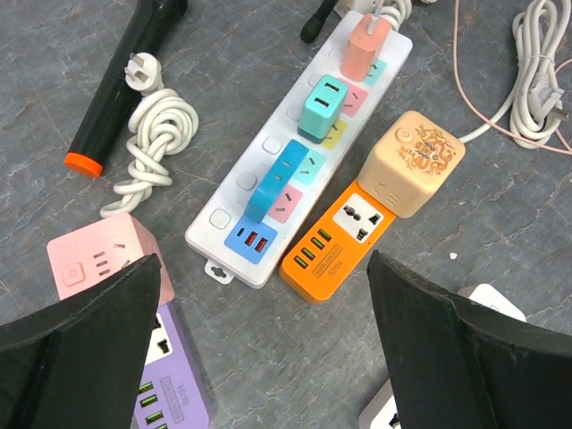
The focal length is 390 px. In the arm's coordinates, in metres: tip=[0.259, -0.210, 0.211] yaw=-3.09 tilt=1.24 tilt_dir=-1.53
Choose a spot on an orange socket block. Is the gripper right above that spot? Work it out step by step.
Orange socket block: pixel (321, 261)
Going straight down, the gripper lands at: (260, 318)
Error right in the picture ≈ 0.049 m
Error up in the picture ≈ 0.043 m
Picture right, in the arm's axes = (cos(yaw), sin(yaw)) = (cos(-3.09), sin(-3.09)) = (-0.999, -0.052)
Picture up, in the arm's axes = (-sin(yaw), cos(yaw)) = (0.052, -0.999)
Move = error right × picture right + error up × picture up = 0.049 × (-0.999, -0.052) + 0.043 × (0.052, -0.999) = (-0.047, -0.046) m
Goal = tip + move = (0.259, -0.210) + (-0.047, -0.046) = (0.212, -0.256) m
Length of the move = √((-0.047)² + (-0.046)²) = 0.066 m
Lined up (within 0.02 m)? 0.066 ≥ 0.02, so no
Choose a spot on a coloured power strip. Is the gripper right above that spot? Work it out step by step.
Coloured power strip: pixel (241, 243)
Going straight down, the gripper lands at: (260, 318)
Error right in the picture ≈ -0.017 m
Error up in the picture ≈ 0.058 m
Picture right, in the arm's axes = (cos(yaw), sin(yaw)) = (cos(-3.09), sin(-3.09)) = (-0.999, -0.052)
Picture up, in the arm's axes = (-sin(yaw), cos(yaw)) = (0.052, -0.999)
Move = error right × picture right + error up × picture up = -0.017 × (-0.999, -0.052) + 0.058 × (0.052, -0.999) = (0.020, -0.057) m
Goal = tip + move = (0.259, -0.210) + (0.020, -0.057) = (0.279, -0.267) m
Length of the move = √(0.020² + (-0.057)²) = 0.060 m
Lined up (within 0.02 m)? 0.060 ≥ 0.02, so no
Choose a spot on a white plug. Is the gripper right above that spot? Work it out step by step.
White plug: pixel (145, 67)
Going straight down, the gripper lands at: (260, 318)
Error right in the picture ≈ -0.107 m
Error up in the picture ≈ 0.215 m
Picture right, in the arm's axes = (cos(yaw), sin(yaw)) = (cos(-3.09), sin(-3.09)) = (-0.999, -0.052)
Picture up, in the arm's axes = (-sin(yaw), cos(yaw)) = (0.052, -0.999)
Move = error right × picture right + error up × picture up = -0.107 × (-0.999, -0.052) + 0.215 × (0.052, -0.999) = (0.118, -0.209) m
Goal = tip + move = (0.259, -0.210) + (0.118, -0.209) = (0.377, -0.419) m
Length of the move = √(0.118² + (-0.209)²) = 0.240 m
Lined up (within 0.02 m)? 0.240 ≥ 0.02, so no
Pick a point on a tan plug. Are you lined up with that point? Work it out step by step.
Tan plug: pixel (416, 156)
Going straight down, the gripper lands at: (260, 318)
Error right in the picture ≈ 0.114 m
Error up in the picture ≈ 0.107 m
Picture right, in the arm's axes = (cos(yaw), sin(yaw)) = (cos(-3.09), sin(-3.09)) = (-0.999, -0.052)
Picture up, in the arm's axes = (-sin(yaw), cos(yaw)) = (0.052, -0.999)
Move = error right × picture right + error up × picture up = 0.114 × (-0.999, -0.052) + 0.107 × (0.052, -0.999) = (-0.108, -0.113) m
Goal = tip + move = (0.259, -0.210) + (-0.108, -0.113) = (0.151, -0.323) m
Length of the move = √((-0.108)² + (-0.113)²) = 0.156 m
Lined up (within 0.02 m)? 0.156 ≥ 0.02, so no
